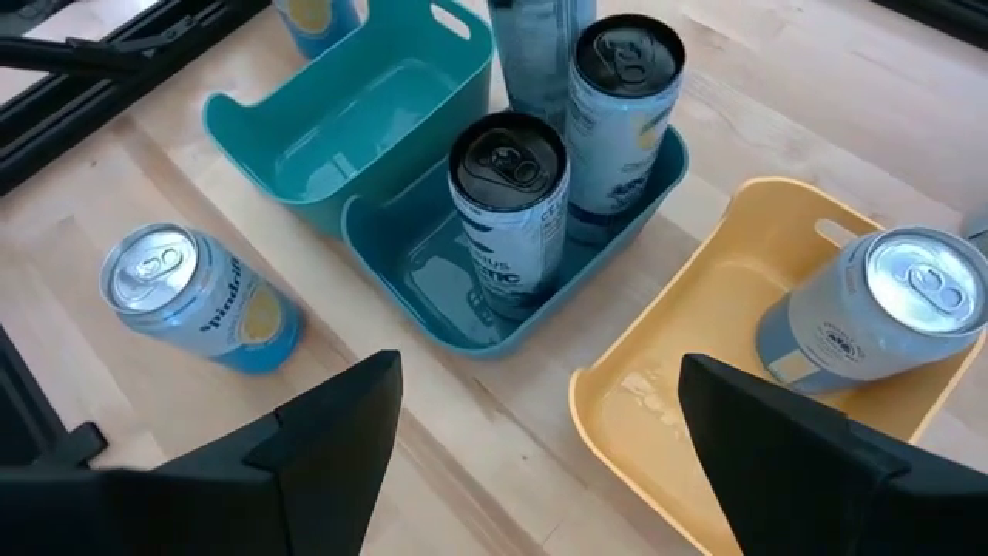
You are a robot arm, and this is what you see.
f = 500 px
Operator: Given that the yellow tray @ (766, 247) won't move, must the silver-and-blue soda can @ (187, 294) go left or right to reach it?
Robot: Right.
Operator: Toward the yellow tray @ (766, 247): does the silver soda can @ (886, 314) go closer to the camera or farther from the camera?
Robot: Farther.
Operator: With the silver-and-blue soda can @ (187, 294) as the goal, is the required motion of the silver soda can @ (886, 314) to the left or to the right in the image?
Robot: Left.
